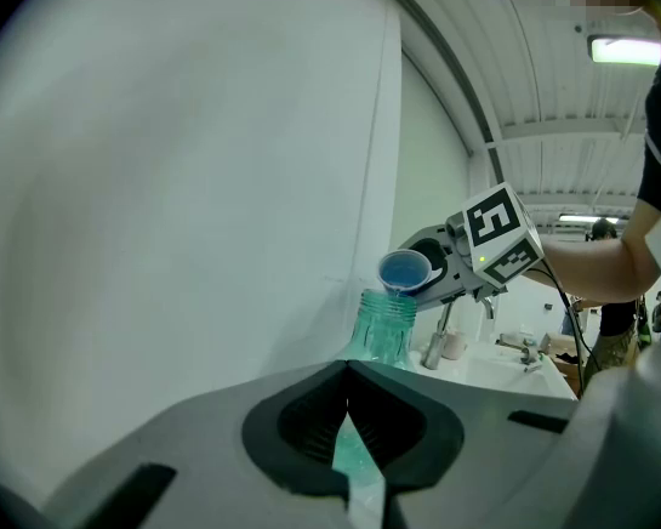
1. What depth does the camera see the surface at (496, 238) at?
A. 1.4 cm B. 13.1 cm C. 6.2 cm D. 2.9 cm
B. 13.1 cm
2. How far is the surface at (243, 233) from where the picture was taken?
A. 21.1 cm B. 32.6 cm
A. 21.1 cm
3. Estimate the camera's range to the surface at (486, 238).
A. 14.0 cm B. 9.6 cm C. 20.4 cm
A. 14.0 cm
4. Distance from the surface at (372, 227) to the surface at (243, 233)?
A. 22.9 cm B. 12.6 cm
A. 22.9 cm
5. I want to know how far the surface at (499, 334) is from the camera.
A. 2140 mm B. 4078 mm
A. 2140 mm
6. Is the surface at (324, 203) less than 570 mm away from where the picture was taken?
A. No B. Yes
B. Yes
